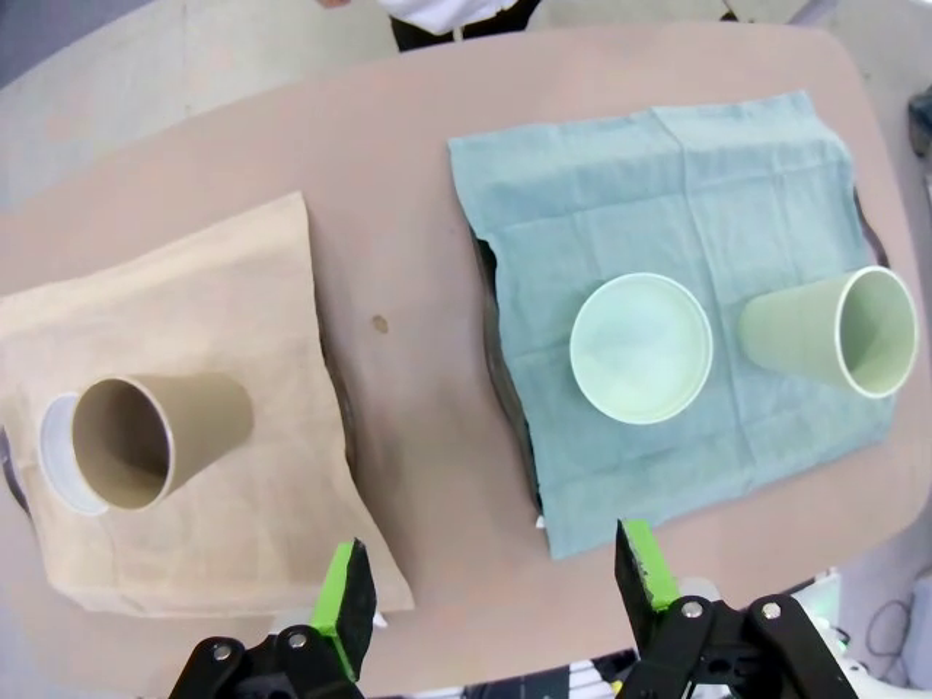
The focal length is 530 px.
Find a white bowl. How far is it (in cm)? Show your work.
Location: (642, 334)
Opposite edges: (641, 274), (641, 424)
Size in the image = 424 − 274 = 150 px
Physical size ≈ 11.5 cm
Depth = focal length × physical size / size in the image = 530 × 11.5 / 150 = 40.6 cm
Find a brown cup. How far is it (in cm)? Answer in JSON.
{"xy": [143, 430], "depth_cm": 33.5}
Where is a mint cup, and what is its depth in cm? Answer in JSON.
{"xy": [817, 331], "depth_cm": 27.7}
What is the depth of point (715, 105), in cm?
41.9
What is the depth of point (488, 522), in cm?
44.4
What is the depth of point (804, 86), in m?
0.430
